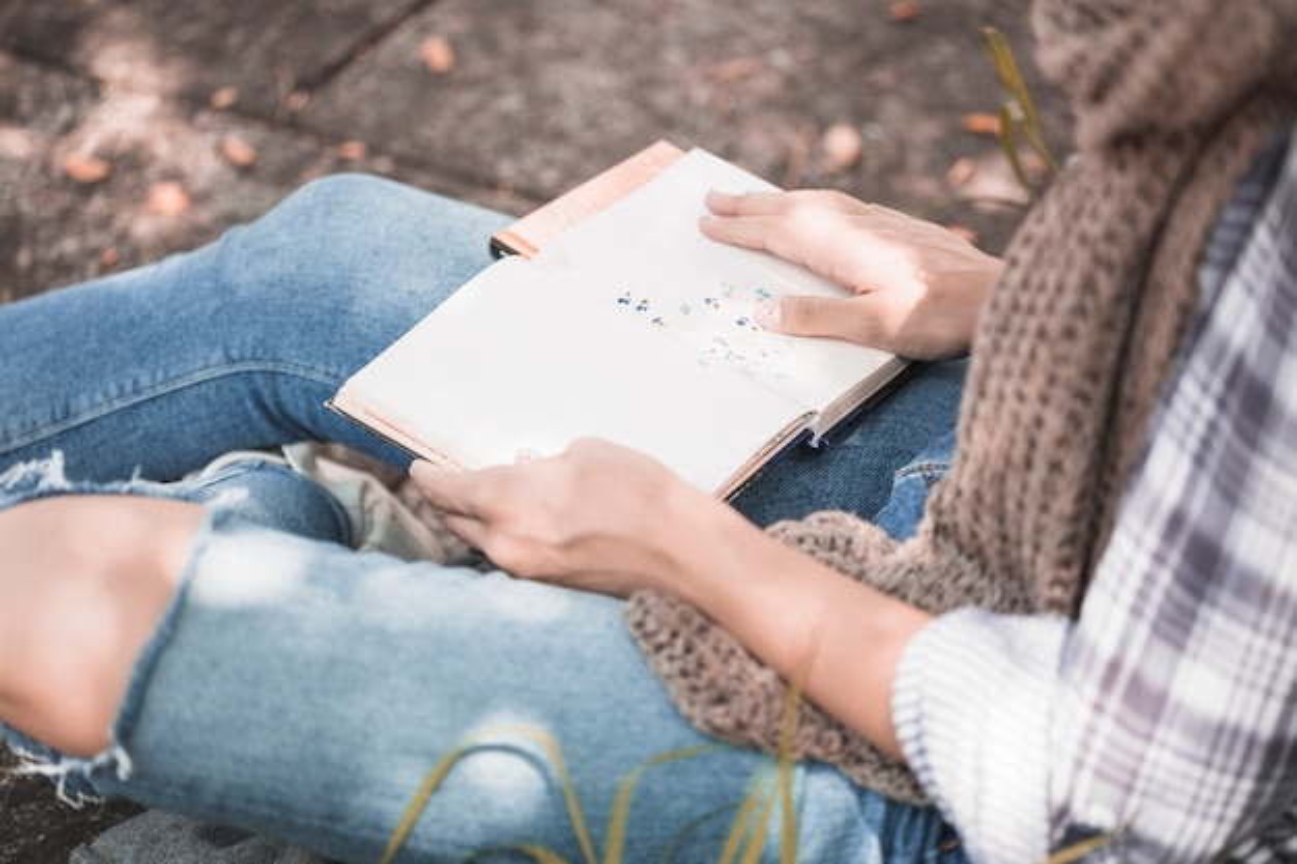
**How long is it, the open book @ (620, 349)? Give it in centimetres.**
It comes to about 29.0cm.

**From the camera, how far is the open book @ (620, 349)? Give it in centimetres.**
About 112.2cm from the camera.

